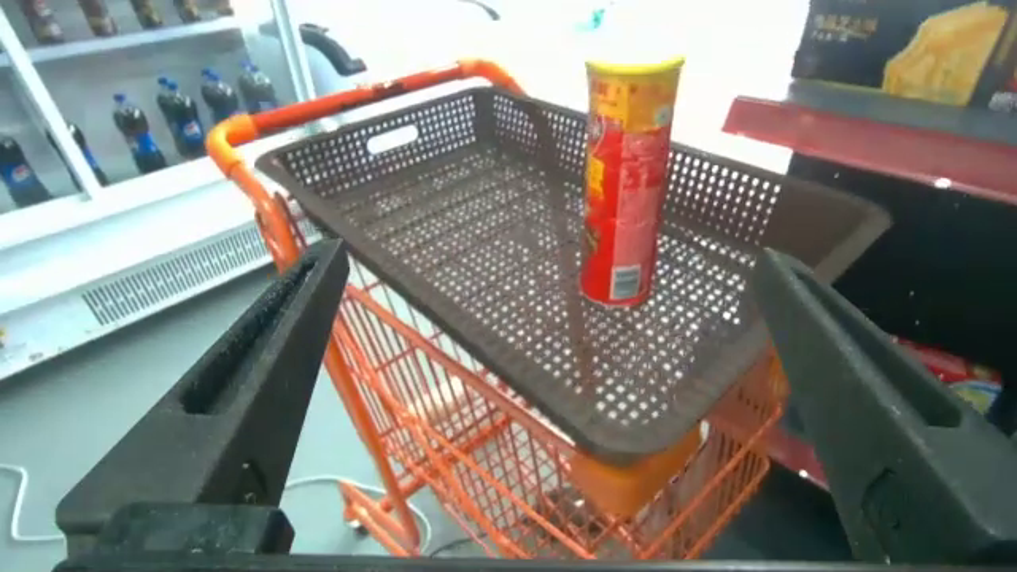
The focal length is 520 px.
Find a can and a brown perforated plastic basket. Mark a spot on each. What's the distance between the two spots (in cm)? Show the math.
Can: pixel (633, 89), depth ≈ 34.8 cm
Brown perforated plastic basket: pixel (453, 208), depth ≈ 59.9 cm
Difference across the image ≈ 15.1 cm
Depth difference = 59.9 − 34.8 = 25.1 cm
Distance = √(difference across the image² + depth difference²) = √(15.1² + 25.1²) = 29.3 cm
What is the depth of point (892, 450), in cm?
7.9
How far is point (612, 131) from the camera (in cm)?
36.8
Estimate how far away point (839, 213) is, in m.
0.451
